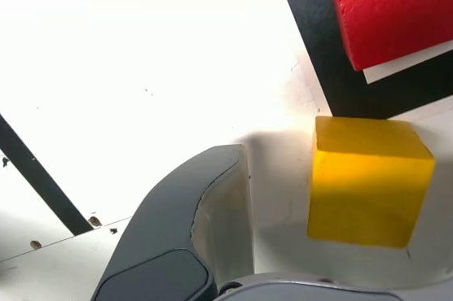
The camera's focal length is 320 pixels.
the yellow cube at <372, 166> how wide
4 centimetres

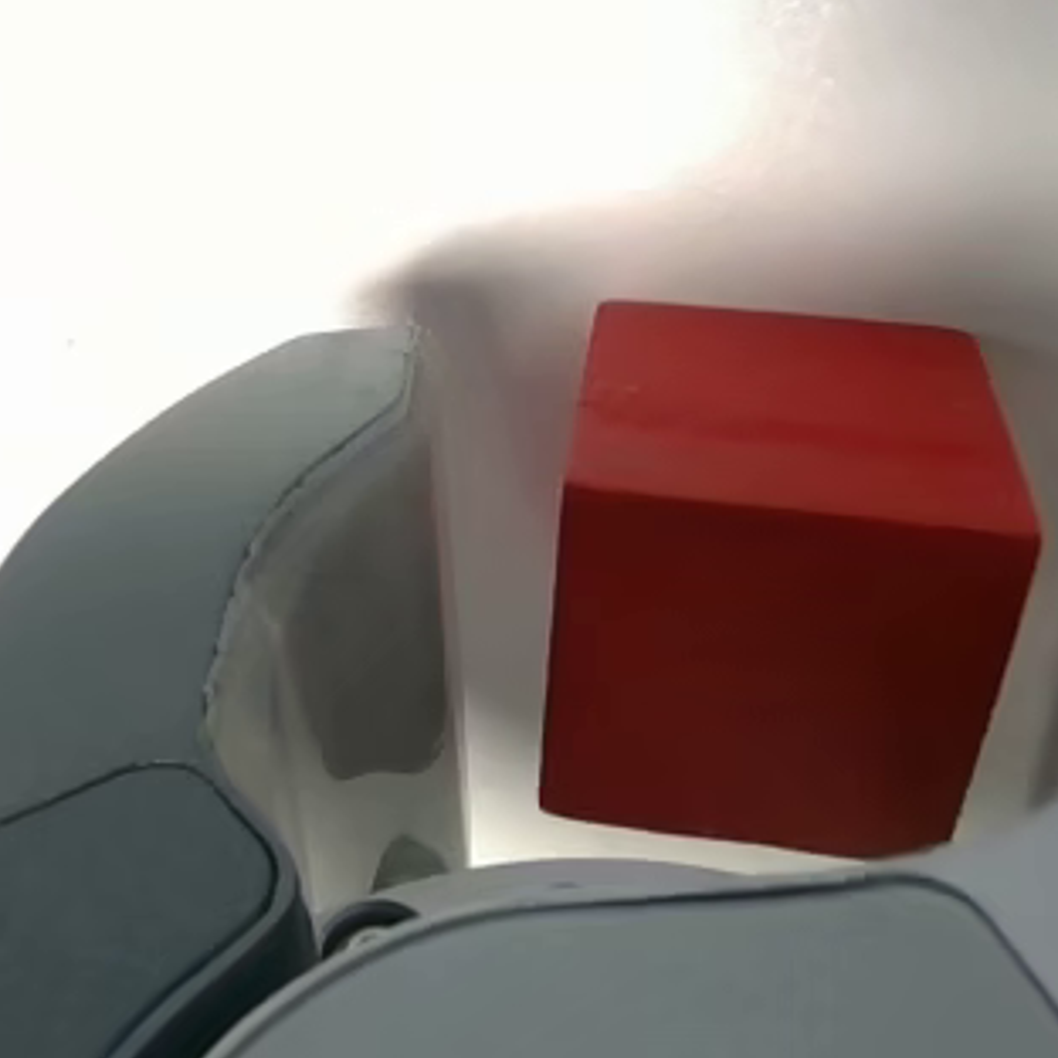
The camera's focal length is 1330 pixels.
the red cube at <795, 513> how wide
4 centimetres

